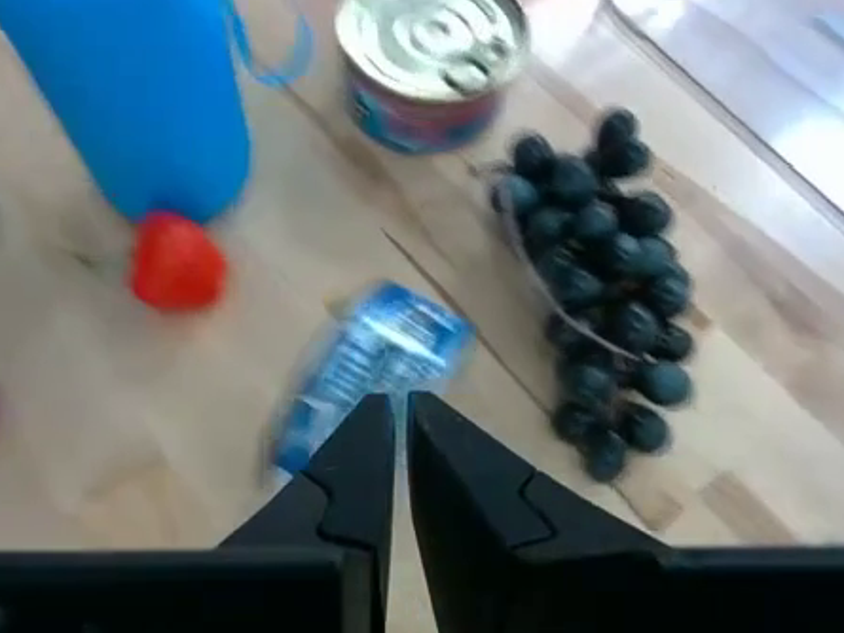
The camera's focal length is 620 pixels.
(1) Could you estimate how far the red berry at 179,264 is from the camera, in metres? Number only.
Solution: 0.244
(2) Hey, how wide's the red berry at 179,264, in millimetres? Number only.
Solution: 38
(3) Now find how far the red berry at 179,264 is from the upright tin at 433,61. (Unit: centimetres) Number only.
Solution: 14.2
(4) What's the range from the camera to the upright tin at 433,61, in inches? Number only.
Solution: 10.7
